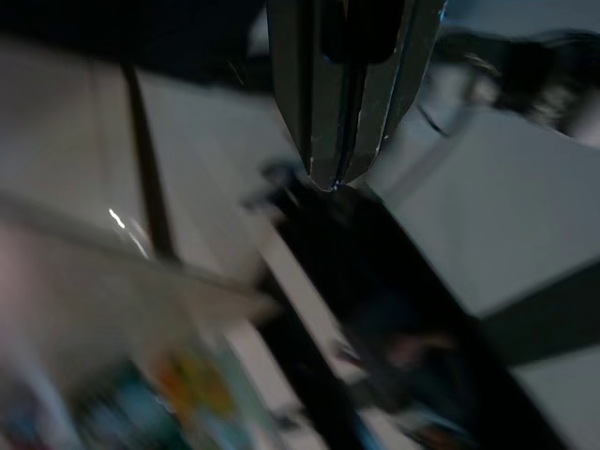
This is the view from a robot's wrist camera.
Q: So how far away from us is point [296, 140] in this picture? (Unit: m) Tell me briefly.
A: Maybe 0.09 meters.
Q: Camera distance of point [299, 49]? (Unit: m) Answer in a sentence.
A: It's roughly 0.07 meters from the lens.
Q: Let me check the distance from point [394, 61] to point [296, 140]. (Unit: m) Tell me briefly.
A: About 0.03 meters.
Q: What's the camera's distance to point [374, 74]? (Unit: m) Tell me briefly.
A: Somewhere near 0.07 meters.
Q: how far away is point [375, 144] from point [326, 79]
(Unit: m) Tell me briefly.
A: Estimated: 0.02 meters.
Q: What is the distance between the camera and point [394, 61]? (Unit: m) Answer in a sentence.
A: It's roughly 0.07 meters from the lens.
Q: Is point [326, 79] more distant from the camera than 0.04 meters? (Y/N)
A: Y
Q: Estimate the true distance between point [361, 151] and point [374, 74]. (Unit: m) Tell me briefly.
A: Close to 0.02 meters.
